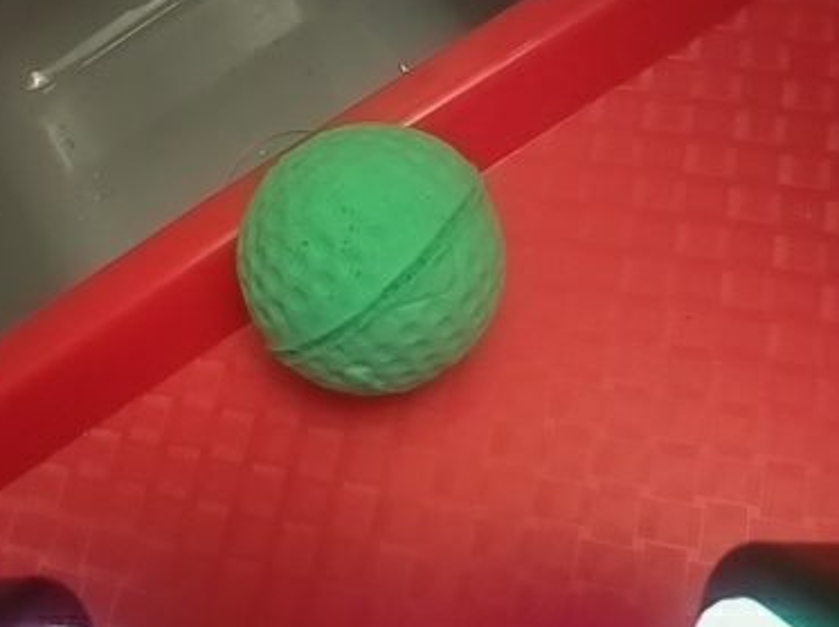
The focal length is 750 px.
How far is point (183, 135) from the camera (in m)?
0.21
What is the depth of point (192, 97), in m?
0.22
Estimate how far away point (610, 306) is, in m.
0.13
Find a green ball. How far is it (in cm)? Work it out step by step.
Location: (370, 239)
Edge pixels: (371, 124), (371, 394)
Span in the image = 394 - 124 = 270 px
True span ≈ 4.1 cm
Depth = focal length × true span / span in the image = 750 × 4.1 / 270 = 11.4 cm
